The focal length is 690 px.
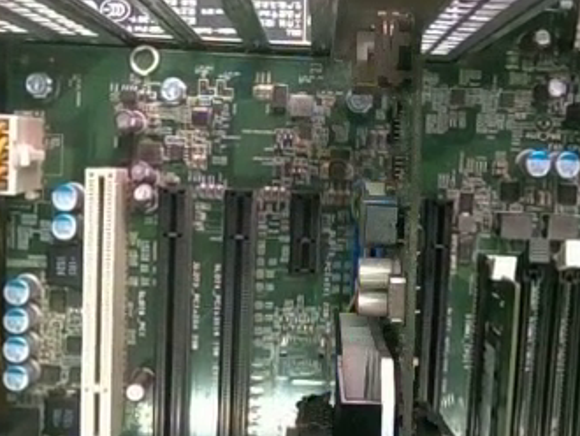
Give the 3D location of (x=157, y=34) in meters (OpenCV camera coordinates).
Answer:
(-0.038, -0.054, 0.204)

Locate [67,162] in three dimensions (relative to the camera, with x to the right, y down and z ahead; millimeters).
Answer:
(-70, -17, 222)

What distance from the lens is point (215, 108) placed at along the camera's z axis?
0.22 m

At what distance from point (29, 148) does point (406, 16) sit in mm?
121

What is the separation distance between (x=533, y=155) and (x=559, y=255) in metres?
0.03

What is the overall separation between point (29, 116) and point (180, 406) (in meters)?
0.10

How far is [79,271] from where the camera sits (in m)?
0.22

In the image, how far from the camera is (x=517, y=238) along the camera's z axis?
0.21 meters

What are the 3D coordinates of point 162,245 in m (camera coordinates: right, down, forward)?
(-0.040, 0.009, 0.221)

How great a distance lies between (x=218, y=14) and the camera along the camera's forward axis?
0.17 meters

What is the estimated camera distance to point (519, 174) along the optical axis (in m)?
0.22

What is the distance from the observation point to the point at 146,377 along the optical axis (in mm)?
223

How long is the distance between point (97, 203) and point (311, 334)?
0.256 feet

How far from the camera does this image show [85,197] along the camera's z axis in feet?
0.69

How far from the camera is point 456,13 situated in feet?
0.47

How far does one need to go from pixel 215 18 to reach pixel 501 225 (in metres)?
0.11

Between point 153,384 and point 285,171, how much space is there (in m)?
0.08

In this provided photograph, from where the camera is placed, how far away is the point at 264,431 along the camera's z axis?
0.23 metres
